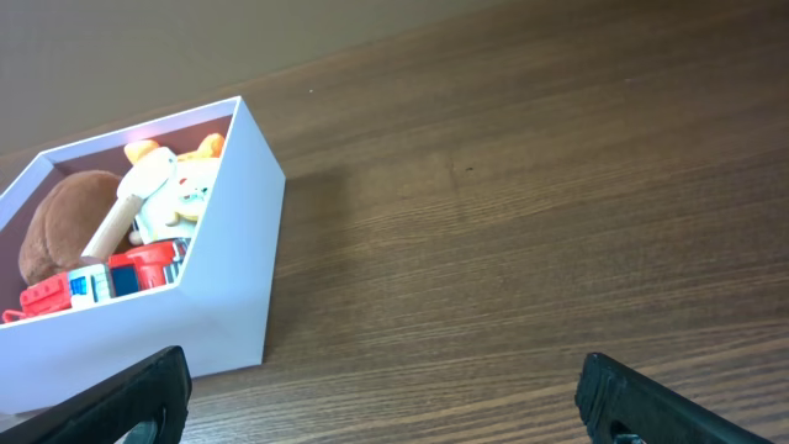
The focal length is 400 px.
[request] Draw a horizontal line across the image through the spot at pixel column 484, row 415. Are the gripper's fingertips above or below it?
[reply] above
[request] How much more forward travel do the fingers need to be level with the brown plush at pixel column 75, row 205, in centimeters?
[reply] 19.0
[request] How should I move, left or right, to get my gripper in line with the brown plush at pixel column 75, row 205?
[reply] left
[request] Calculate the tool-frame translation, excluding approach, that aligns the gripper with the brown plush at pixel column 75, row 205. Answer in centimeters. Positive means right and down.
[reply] [-22.8, 3.7]
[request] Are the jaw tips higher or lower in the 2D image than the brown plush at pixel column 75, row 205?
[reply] lower
